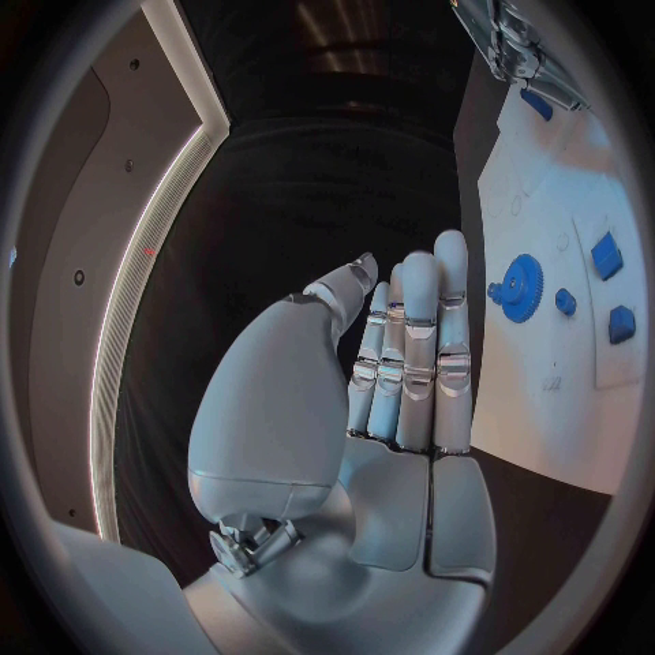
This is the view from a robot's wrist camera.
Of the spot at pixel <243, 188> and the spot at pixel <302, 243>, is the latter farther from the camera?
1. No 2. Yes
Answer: 1. No
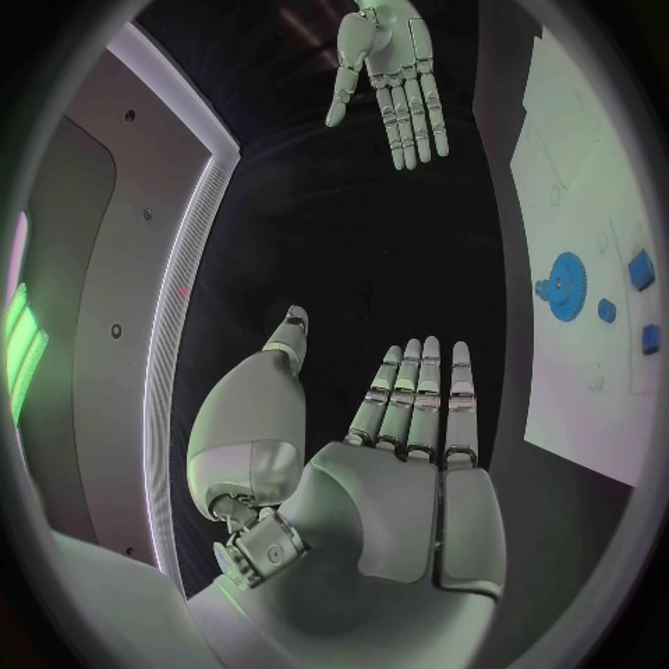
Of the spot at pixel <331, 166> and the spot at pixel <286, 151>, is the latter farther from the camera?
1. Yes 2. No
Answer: 1. Yes
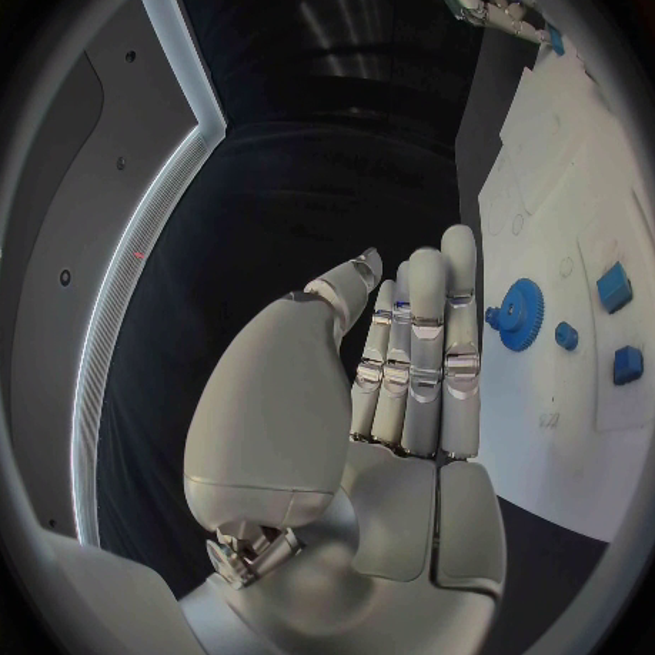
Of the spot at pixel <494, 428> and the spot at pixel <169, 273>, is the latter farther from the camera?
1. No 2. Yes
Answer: 2. Yes
